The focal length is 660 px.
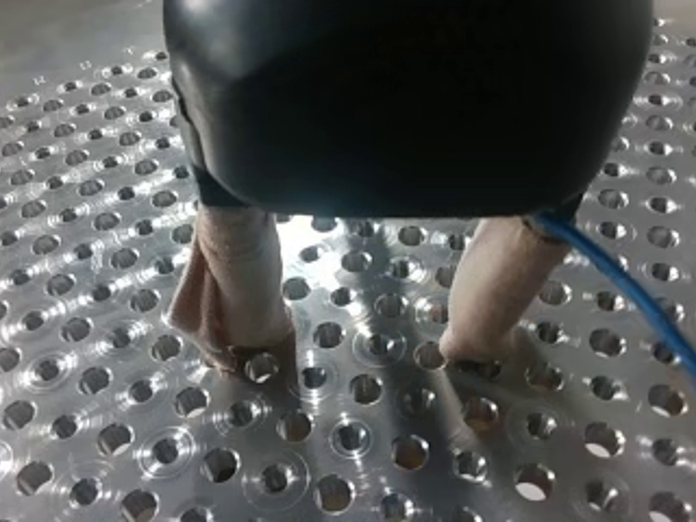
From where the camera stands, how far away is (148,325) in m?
0.186

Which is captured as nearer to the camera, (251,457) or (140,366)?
(251,457)

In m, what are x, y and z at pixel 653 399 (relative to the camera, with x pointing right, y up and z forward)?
(0.074, -0.033, 0.160)

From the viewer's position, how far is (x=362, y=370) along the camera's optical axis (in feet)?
0.561

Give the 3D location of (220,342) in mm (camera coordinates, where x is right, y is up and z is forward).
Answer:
(-32, -21, 165)

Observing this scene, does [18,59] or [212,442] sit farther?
[18,59]

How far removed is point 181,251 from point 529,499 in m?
0.124

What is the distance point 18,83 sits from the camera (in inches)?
11.06

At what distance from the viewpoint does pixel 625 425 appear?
0.156 metres

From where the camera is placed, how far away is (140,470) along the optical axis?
0.510 feet

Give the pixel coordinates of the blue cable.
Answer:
(668,336)

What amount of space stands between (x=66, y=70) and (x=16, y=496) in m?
0.195

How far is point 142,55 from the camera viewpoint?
0.290m

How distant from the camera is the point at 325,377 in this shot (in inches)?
6.71

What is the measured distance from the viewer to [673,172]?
0.216 meters

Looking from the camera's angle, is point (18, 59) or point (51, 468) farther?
point (18, 59)

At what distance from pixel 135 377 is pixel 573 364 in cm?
11.4

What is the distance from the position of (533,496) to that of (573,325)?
0.164 ft
